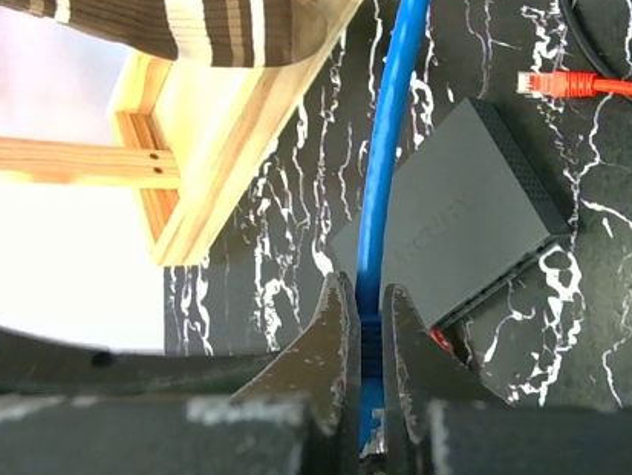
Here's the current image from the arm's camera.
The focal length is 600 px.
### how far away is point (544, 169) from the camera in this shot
~333 millimeters

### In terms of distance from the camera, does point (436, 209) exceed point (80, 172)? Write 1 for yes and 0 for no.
0

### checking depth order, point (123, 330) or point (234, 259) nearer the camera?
Point (234, 259)

